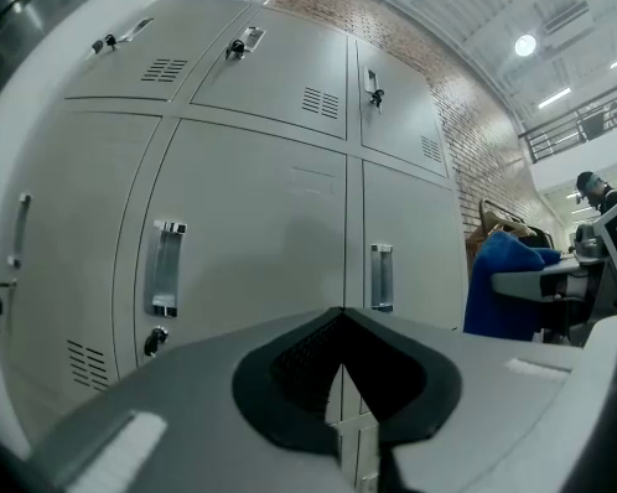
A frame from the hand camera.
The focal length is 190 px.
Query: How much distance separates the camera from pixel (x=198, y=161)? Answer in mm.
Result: The depth is 219 millimetres.
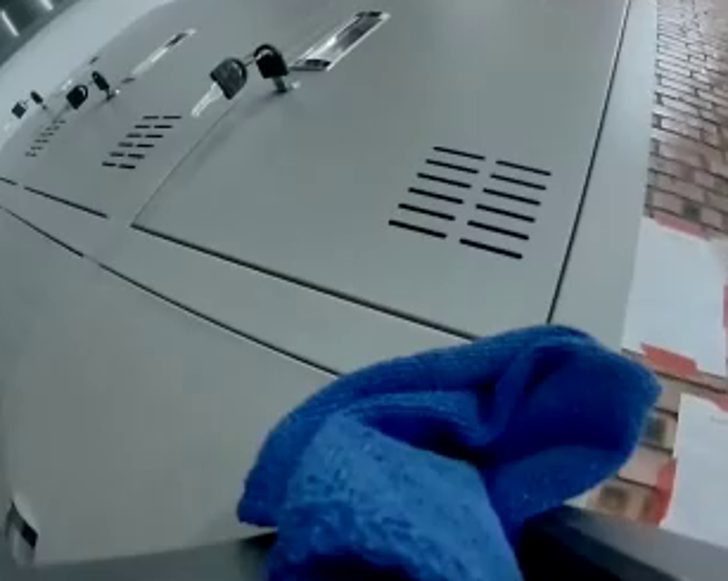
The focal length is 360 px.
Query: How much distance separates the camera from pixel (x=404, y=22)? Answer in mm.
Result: The depth is 290 millimetres.
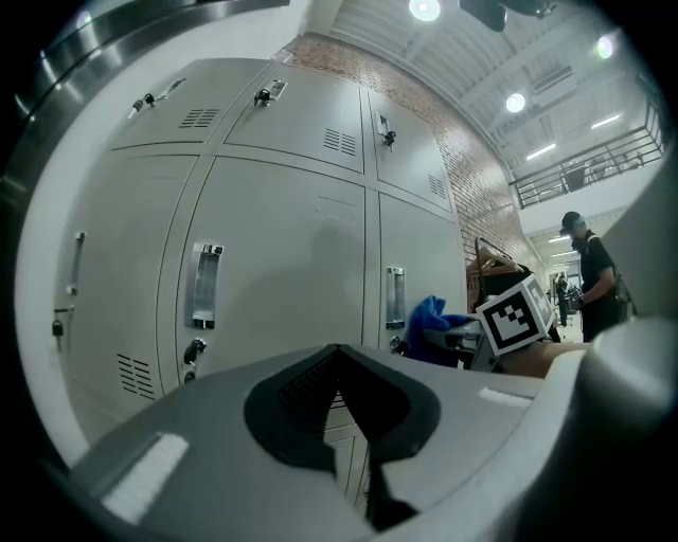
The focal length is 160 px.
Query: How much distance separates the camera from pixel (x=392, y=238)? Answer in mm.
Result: The depth is 282 millimetres.
